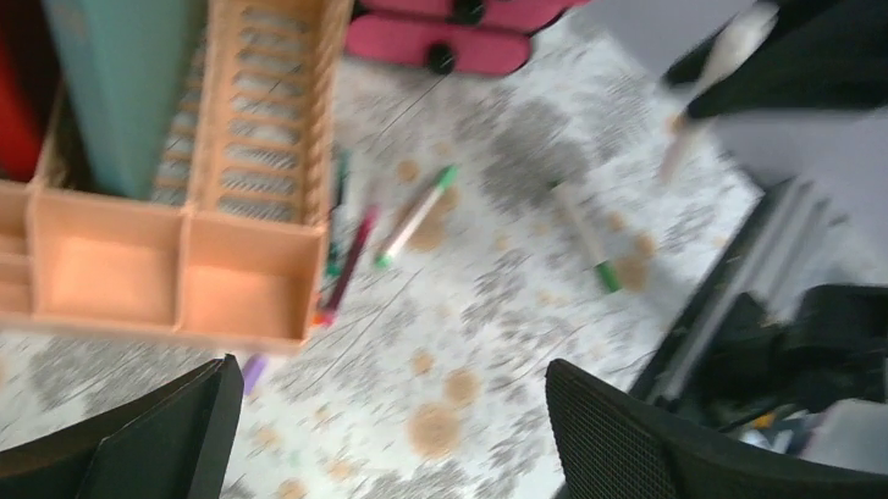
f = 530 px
- State the lateral offset of the purple-capped marker at <257, 365> with respect to the gripper tips. Measure in mm.
= 98 left
- State the lateral offset of the green-tipped marker at <401, 234> with respect to the gripper tips. Measure in mm.
= 4 right
- Moving forward 70mm along where it's aimed, does the hand stay short of the purple-capped marker at <257, 365>? (yes/no)
= yes
